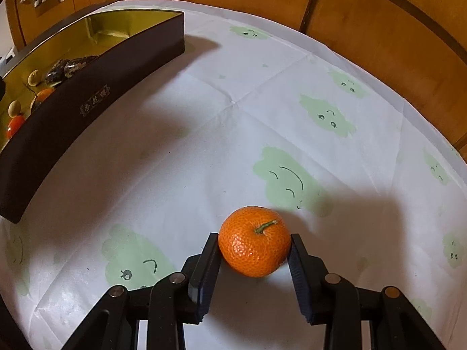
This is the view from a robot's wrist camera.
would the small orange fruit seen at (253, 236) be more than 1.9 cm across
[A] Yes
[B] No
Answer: A
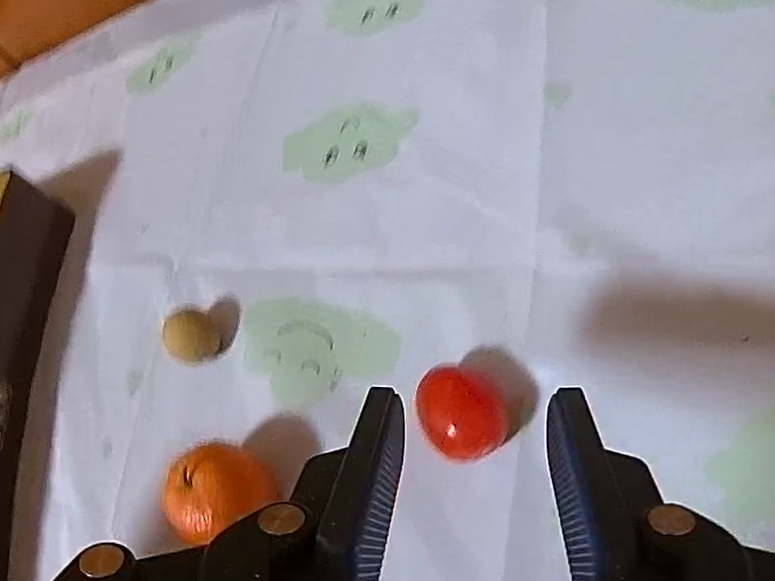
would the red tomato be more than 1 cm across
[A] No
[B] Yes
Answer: B
